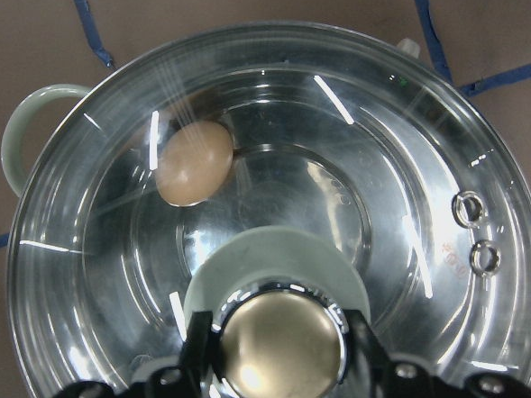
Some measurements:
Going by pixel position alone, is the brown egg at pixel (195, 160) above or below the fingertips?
Above.
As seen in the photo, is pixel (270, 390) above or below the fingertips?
Below.
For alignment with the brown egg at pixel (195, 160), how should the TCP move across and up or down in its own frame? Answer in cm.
4.2 centimeters to the left, 6.3 centimeters up.
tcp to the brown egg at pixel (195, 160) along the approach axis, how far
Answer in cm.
9.8 centimeters.
